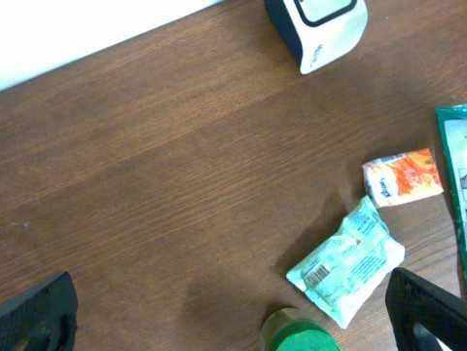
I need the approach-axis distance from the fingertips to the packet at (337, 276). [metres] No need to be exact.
Approximately 0.19 m
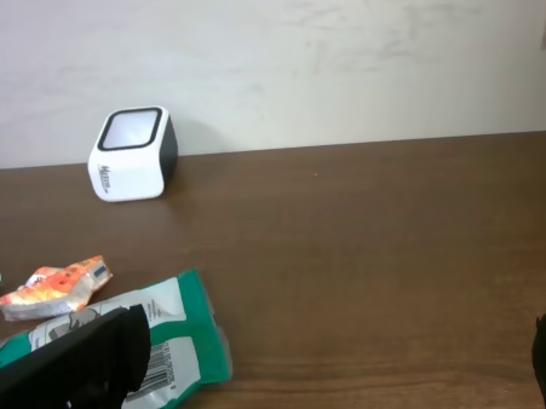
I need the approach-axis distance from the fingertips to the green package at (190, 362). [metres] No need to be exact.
Approximately 0.13 m
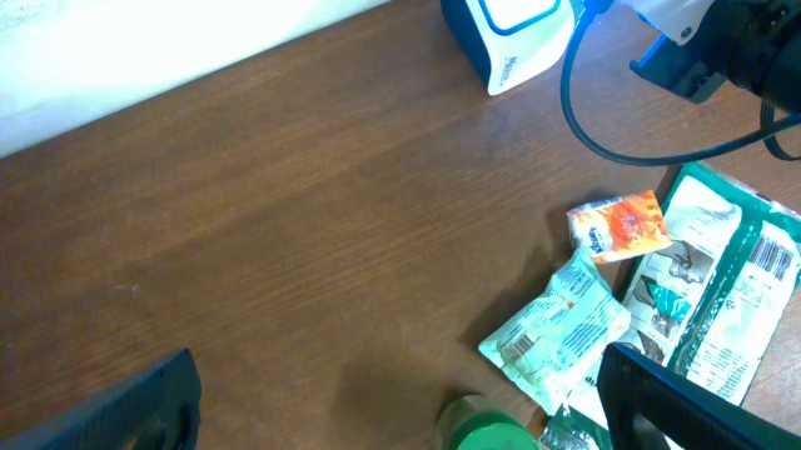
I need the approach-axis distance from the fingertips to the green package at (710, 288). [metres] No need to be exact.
Approximately 0.23 m
